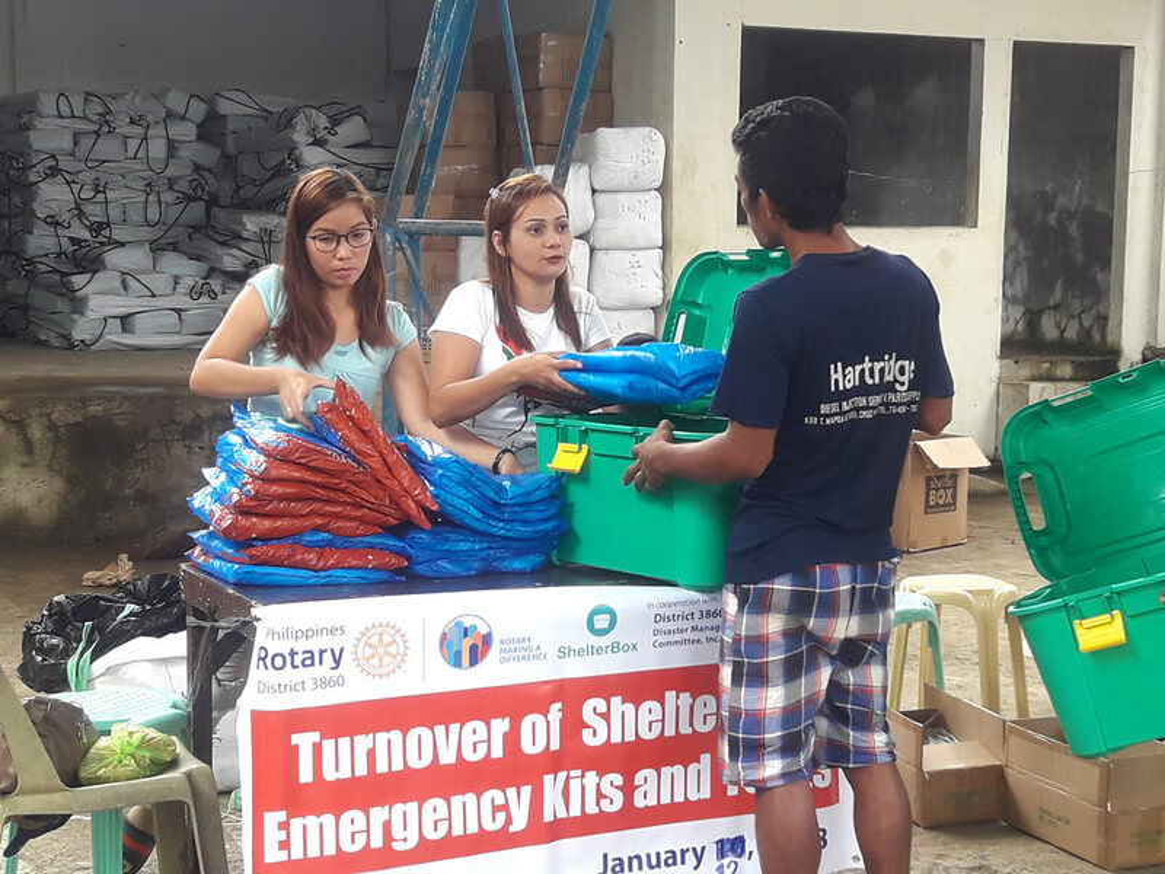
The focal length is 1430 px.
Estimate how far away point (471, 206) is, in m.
7.277
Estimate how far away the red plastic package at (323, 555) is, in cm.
262.1
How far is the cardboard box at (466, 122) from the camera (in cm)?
723.8
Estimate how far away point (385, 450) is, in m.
2.674
